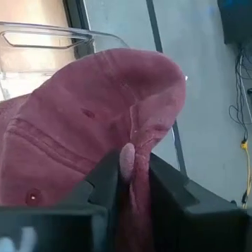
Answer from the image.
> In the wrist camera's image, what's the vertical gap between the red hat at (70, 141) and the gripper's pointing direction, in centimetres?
up 0.6cm
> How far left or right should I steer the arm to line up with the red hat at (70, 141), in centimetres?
left 2.9cm
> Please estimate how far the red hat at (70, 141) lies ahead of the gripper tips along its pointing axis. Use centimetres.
1.4cm
